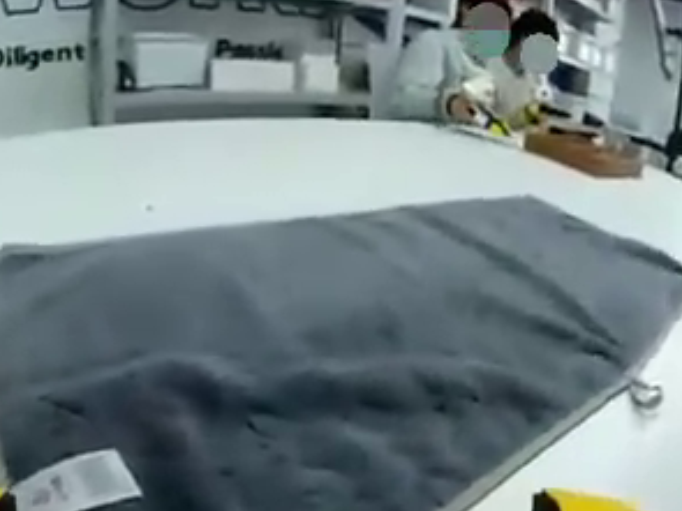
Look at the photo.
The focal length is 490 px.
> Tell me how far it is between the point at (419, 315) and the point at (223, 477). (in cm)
19.4 cm.
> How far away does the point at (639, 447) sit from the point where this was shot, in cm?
24.0 cm.
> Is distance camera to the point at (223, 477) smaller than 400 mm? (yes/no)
Yes.
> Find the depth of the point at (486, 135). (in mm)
1412 mm.
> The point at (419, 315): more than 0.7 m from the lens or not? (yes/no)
No.
